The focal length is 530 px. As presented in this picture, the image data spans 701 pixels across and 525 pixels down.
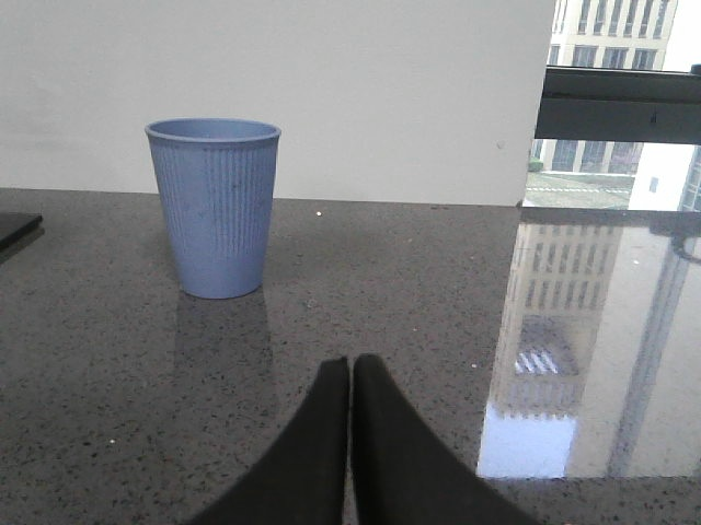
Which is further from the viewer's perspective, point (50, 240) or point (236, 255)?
point (50, 240)

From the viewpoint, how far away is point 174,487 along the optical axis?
20.7 centimetres

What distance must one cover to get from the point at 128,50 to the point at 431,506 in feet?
1.855

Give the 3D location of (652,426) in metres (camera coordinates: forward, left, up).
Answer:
(0.258, -0.142, -0.084)

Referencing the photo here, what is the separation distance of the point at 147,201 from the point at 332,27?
253mm

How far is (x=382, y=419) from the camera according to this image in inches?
3.40

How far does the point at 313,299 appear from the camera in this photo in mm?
362

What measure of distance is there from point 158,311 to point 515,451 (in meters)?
0.222

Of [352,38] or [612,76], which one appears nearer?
[352,38]

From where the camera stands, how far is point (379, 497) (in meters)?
0.067

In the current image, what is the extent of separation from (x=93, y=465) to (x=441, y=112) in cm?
45.6

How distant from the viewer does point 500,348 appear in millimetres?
316

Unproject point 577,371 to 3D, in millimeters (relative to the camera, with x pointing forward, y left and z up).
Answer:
(299, -123, -67)

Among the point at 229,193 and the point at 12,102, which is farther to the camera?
the point at 12,102

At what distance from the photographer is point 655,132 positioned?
891mm

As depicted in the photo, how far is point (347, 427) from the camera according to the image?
0.090m

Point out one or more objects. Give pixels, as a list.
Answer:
- window [624, 98]

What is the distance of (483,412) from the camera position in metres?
0.260
